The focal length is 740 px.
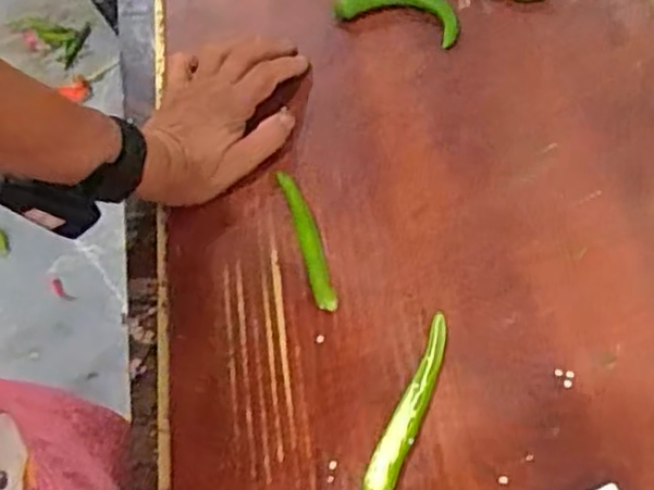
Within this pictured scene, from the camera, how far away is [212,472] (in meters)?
0.46

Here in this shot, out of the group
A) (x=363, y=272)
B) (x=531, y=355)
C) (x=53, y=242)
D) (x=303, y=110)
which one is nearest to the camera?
(x=531, y=355)

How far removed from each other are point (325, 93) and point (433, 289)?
187mm

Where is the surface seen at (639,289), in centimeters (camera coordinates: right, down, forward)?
(19.7, 2.9, 44.7)

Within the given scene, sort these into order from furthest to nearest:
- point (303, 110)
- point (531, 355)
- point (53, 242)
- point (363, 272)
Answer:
point (53, 242), point (303, 110), point (363, 272), point (531, 355)

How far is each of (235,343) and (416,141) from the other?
192mm

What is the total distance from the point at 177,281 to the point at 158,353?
4.9 cm

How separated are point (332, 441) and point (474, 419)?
0.08m

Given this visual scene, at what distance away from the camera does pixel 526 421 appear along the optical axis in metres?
0.42

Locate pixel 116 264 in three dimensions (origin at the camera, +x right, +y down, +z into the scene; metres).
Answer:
(-0.390, 0.033, 1.468)

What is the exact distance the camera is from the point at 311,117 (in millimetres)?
564

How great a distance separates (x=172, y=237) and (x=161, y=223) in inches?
0.63

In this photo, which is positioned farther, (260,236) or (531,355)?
(260,236)

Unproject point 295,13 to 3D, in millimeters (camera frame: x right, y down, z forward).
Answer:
(-26, -194, 610)

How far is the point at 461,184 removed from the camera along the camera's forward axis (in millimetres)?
514

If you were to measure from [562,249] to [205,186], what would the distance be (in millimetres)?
250

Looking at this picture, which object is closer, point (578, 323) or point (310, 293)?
point (578, 323)

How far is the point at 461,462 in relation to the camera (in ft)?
1.39

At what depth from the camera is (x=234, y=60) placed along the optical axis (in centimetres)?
56.5

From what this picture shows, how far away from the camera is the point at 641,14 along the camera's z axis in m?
0.55

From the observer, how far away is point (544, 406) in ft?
1.40

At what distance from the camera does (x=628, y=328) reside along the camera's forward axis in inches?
17.23

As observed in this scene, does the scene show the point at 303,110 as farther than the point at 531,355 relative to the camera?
Yes
